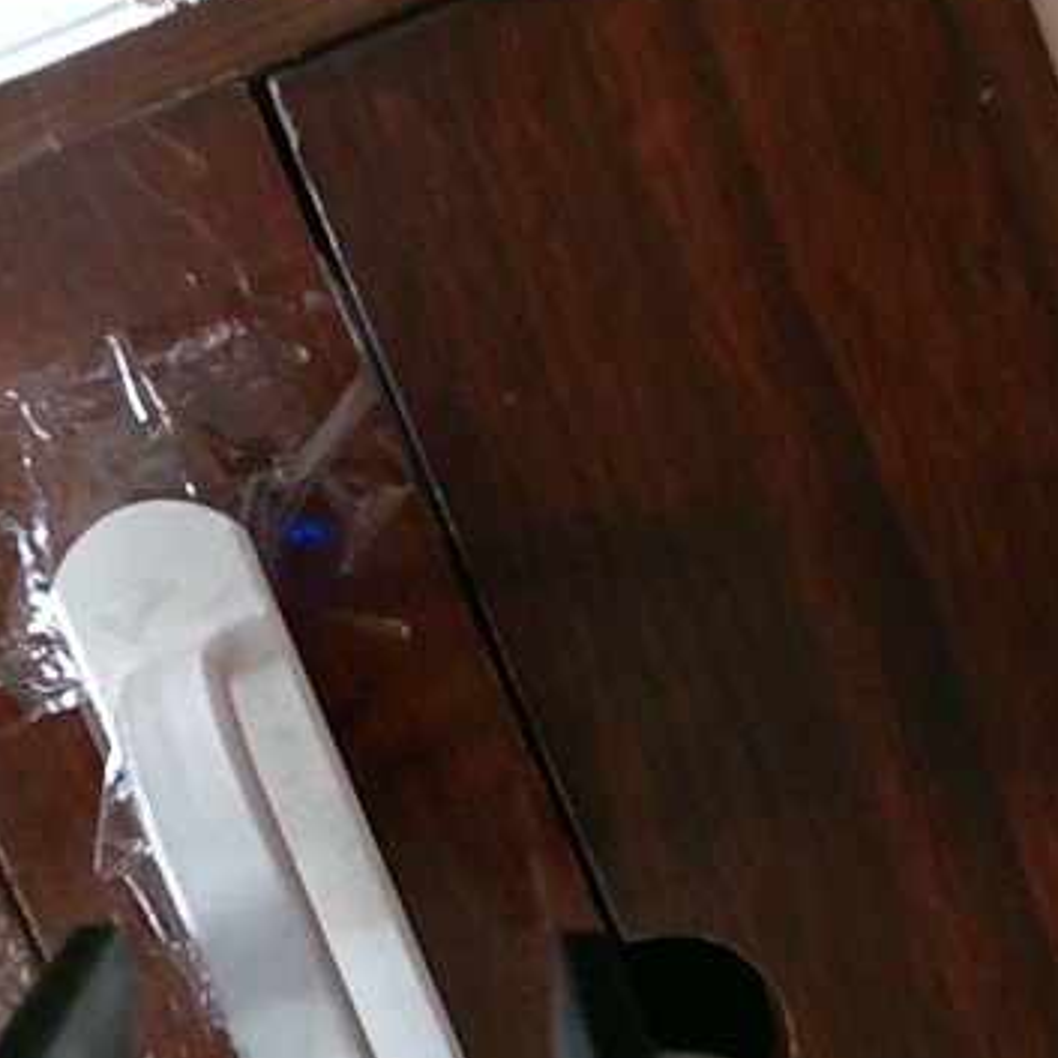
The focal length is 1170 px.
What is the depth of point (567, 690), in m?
0.181
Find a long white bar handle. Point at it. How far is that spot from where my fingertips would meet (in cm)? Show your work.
Where the fingertips would meet: at (323, 919), depth ≈ 16.3 cm
Long white bar handle: at (193, 666), depth ≈ 15.6 cm
Ahead = object depth - fingertip depth = 15.6 - 16.3 = -0.7 cm
Right of the fingertips ≈ -1.7 cm
Down from the fingertips ≈ -3.6 cm
Straight-line distance = √(ahead² + right² + down²) = √((-0.7)² + (-1.7)² + (-3.6)²) = 4.0 cm
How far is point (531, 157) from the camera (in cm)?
17.5
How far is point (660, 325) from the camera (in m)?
0.179
